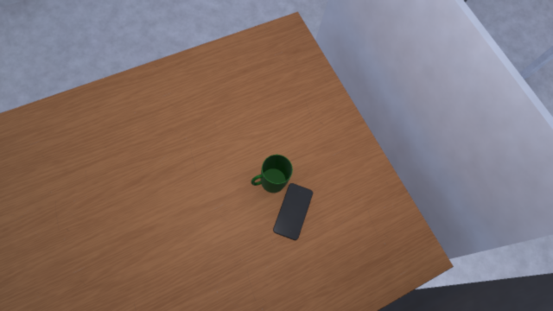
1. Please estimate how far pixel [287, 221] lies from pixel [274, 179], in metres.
0.131
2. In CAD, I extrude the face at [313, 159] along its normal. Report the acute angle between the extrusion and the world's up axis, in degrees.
0
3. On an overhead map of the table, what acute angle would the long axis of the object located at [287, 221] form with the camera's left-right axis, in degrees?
71
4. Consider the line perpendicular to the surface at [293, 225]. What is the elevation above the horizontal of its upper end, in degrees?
90
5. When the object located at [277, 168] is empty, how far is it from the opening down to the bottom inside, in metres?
0.104
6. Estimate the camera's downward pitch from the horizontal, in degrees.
68
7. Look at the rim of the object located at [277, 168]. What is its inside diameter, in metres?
0.082
